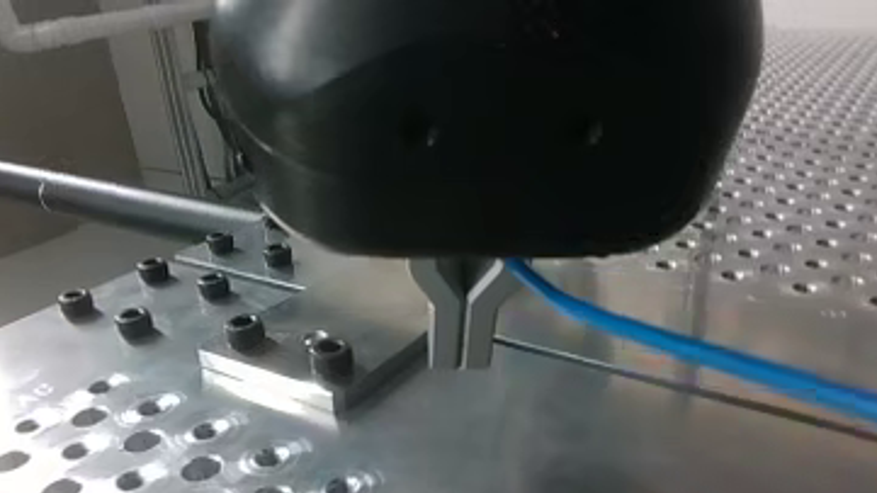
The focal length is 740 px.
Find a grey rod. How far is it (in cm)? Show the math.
Location: (110, 202)
Endpoints: (66, 213), (73, 175)
Size in the image = sqrt((73 - 66)^2 + (213 - 175)^2) = 39 px
Real size ≈ 2.6 cm
Depth = focal length * real size / size in the image = 740 * 2.6 / 39 = 49.3 cm
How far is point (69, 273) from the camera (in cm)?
208.9
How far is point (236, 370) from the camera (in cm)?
18.7
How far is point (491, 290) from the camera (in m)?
0.15
